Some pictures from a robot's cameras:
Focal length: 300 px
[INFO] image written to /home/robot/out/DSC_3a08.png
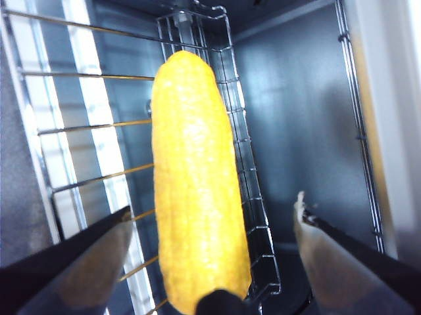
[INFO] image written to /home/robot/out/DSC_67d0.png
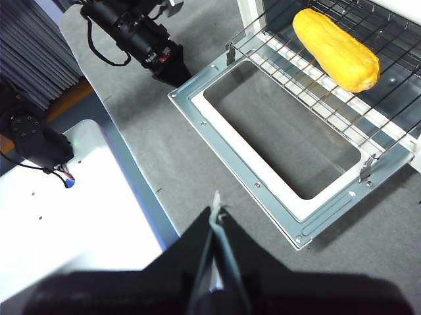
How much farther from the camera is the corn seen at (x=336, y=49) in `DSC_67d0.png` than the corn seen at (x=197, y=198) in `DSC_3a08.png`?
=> 18.8 cm
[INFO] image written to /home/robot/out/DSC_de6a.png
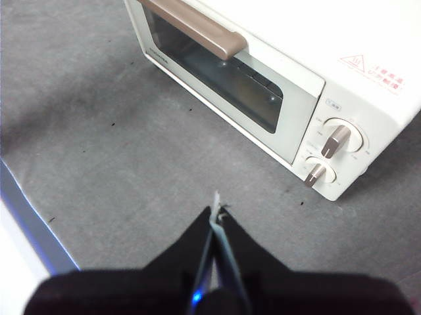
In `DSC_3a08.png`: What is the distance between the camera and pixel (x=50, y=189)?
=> 18.4 cm
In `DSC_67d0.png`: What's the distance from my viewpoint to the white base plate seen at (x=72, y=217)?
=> 45.0 cm
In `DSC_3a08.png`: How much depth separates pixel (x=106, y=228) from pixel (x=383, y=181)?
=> 2.3 cm
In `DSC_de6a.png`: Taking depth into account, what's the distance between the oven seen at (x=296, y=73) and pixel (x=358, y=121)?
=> 6.4 cm
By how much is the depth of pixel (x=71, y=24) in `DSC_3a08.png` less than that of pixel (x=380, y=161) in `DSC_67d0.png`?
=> 14.9 cm
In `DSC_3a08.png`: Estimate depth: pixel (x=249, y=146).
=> 30.3 cm
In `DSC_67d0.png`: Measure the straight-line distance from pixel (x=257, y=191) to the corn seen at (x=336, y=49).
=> 17.4 cm
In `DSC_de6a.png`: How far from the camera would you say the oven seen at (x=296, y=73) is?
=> 24.9 cm
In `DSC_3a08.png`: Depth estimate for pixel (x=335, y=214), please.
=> 27.6 cm
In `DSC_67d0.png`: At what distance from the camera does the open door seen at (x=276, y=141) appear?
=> 41.7 cm
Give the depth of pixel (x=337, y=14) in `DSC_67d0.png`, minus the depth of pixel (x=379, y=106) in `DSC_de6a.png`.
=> 22.2 cm
